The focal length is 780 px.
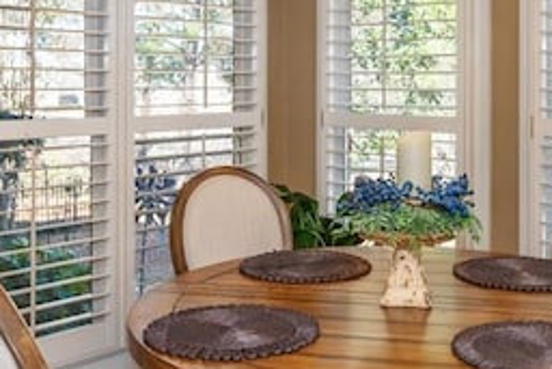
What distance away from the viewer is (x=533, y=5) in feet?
9.94

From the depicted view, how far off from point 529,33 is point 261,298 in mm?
1719

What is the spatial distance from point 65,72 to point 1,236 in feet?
2.20

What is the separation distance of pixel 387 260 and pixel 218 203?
25.8 inches

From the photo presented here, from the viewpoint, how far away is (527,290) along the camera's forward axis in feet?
6.71

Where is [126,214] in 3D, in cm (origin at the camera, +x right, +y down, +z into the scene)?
(-63, 12, 343)

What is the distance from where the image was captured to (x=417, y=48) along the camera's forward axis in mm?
3476

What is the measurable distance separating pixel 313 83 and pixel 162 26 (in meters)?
0.86

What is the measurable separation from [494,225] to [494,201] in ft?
0.33

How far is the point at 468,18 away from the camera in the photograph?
3249mm

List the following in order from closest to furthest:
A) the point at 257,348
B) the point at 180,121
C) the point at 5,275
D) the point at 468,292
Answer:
the point at 257,348, the point at 468,292, the point at 5,275, the point at 180,121

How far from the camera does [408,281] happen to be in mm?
1956

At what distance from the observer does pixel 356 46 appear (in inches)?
148

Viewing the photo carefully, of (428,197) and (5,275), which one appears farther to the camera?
(5,275)

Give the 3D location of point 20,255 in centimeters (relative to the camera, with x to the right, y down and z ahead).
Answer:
(-95, 26, 309)

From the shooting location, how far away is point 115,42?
130 inches

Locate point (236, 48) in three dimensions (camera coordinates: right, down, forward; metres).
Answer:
(-0.19, -0.68, 3.86)

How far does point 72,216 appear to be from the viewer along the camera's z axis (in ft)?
10.6

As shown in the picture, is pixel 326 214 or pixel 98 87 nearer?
pixel 98 87

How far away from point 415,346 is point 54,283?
6.26 feet

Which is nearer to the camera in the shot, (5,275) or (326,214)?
(5,275)

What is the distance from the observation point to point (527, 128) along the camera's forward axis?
312 centimetres

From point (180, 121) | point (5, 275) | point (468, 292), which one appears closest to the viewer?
point (468, 292)
